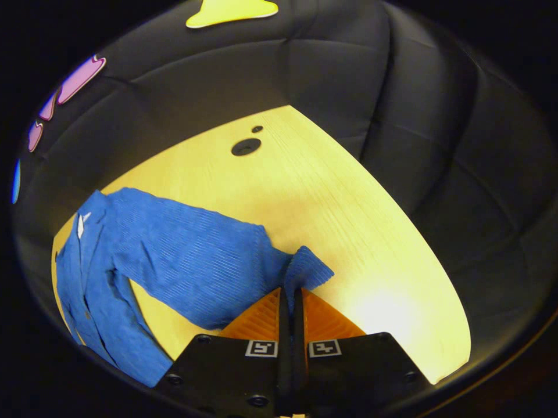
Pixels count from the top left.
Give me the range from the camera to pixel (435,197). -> 415 millimeters.
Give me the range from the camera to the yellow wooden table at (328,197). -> 195 millimeters.
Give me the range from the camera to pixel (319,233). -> 173 millimeters.
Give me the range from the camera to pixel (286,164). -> 240 millimeters.
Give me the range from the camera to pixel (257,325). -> 76 millimeters.
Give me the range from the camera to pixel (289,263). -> 141 millimeters.
